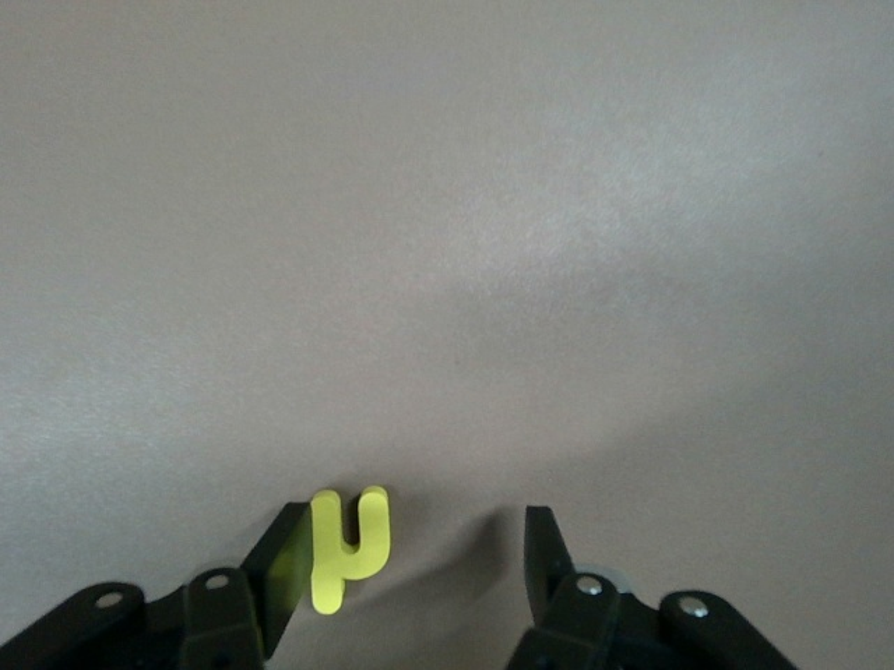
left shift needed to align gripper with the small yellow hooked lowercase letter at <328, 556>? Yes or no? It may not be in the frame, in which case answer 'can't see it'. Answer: Yes.
